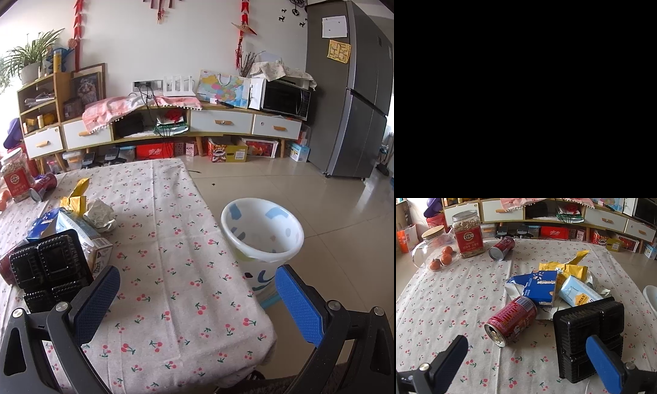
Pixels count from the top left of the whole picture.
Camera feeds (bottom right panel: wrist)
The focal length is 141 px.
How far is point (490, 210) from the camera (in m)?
1.051
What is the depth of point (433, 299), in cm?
30.9
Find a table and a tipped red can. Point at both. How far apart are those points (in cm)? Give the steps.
Table: at (425, 299), depth ≈ 30.8 cm
Tipped red can: at (512, 323), depth ≈ 21.3 cm
Offset across the image ≈ 25.2 cm
Depth offset = 30.8 − 21.3 = 9.5 cm
Distance = √(offset across the image² + depth offset²) = √(25.2² + 9.5²) = 26.9 cm
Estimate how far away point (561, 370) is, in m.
0.187
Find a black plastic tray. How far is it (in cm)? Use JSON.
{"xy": [587, 331], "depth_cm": 16.1}
